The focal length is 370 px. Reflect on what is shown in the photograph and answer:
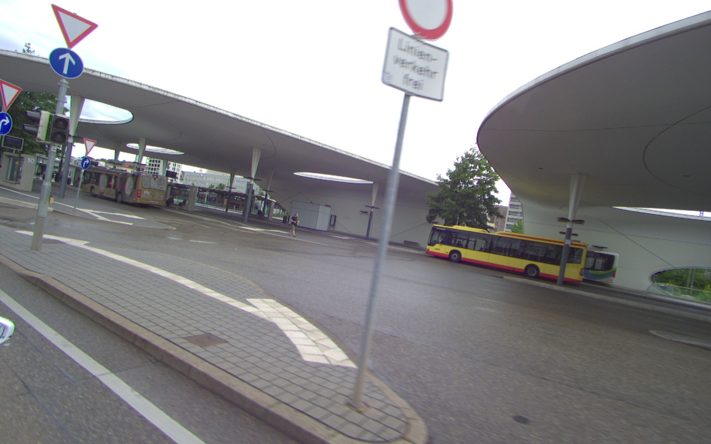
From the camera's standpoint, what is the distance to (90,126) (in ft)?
137

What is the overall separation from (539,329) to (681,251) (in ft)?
124

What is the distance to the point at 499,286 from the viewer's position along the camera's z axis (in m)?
16.3

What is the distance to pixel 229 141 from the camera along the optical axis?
108 ft

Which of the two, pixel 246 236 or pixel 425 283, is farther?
pixel 246 236

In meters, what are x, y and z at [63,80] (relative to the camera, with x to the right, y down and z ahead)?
(-6.17, -3.07, 7.69)

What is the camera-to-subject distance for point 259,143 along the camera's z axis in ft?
102

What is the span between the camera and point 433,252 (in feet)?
105

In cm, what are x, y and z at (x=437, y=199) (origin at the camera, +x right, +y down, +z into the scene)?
(767, -299, 3493)

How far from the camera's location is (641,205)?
2757 centimetres

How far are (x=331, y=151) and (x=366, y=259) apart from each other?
15.1 metres

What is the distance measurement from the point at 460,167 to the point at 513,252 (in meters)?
8.84

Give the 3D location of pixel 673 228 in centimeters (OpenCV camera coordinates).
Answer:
(2990, -32, 3460)

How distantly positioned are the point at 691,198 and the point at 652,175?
6.22 m

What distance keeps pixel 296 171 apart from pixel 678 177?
36.0 m

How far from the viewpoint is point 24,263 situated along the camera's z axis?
646cm

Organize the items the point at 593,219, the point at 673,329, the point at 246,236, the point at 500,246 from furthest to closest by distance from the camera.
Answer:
the point at 593,219 → the point at 500,246 → the point at 246,236 → the point at 673,329

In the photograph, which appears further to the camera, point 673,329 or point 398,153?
point 673,329

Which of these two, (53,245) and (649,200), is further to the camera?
(649,200)

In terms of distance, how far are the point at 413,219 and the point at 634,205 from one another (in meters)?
25.7

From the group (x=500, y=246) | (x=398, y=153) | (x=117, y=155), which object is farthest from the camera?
(x=117, y=155)

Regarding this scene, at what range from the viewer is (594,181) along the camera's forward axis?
22853 millimetres

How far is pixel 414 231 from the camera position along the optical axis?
49.7 m
